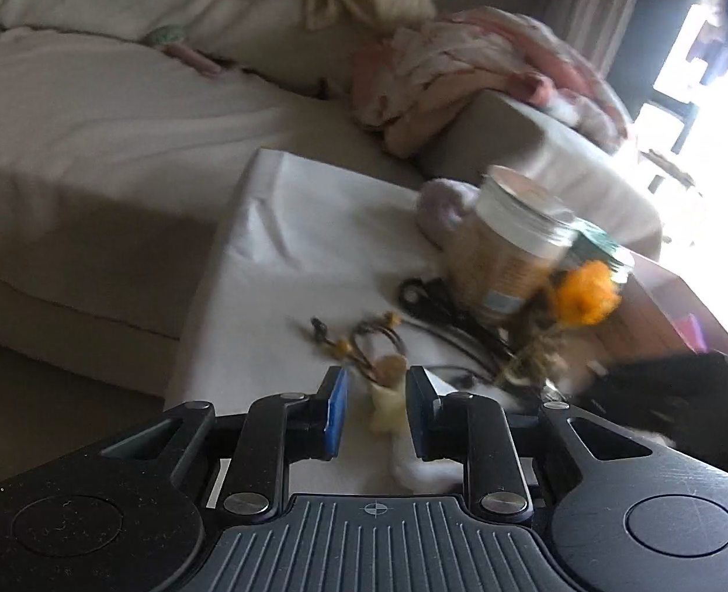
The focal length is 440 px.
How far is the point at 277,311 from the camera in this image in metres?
0.24

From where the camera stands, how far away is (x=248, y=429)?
0.275ft

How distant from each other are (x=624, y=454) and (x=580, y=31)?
102.3cm

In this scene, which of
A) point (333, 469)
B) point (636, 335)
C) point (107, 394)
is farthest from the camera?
point (107, 394)

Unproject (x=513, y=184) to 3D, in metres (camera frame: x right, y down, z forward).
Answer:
(0.101, -0.075, 0.278)

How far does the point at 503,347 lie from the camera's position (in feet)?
0.93

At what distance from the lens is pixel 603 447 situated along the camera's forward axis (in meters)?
0.07

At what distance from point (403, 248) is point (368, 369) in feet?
0.49

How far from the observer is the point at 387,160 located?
71.8 centimetres

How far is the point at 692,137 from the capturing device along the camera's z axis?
2.13 m

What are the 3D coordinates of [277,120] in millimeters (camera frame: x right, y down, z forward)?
(-142, -284, 661)

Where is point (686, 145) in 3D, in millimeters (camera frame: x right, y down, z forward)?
(2122, -956, 2165)

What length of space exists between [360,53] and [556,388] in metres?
0.83

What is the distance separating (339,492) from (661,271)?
0.49m

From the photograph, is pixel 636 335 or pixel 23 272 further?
pixel 23 272

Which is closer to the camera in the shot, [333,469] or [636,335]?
[333,469]

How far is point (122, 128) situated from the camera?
469mm

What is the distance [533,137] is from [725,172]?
2504 mm

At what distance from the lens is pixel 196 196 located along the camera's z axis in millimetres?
453

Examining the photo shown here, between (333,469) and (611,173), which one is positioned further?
(611,173)

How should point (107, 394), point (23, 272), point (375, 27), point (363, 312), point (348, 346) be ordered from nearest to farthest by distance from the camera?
1. point (348, 346)
2. point (363, 312)
3. point (23, 272)
4. point (107, 394)
5. point (375, 27)

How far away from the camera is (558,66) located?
596 mm

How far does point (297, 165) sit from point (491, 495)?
1.241 feet
